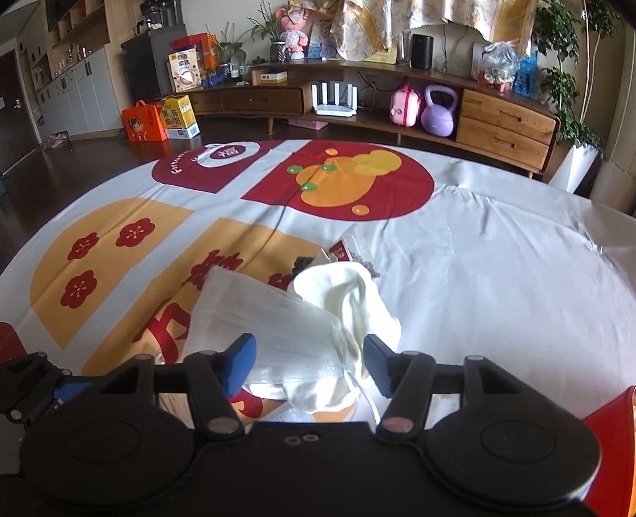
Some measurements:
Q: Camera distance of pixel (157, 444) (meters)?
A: 0.049
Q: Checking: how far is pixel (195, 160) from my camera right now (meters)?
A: 0.418
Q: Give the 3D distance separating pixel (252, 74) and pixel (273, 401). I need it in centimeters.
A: 171.8
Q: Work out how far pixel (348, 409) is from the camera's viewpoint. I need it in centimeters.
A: 16.4
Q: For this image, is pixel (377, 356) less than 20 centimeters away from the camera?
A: Yes
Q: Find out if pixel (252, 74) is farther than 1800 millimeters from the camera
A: No
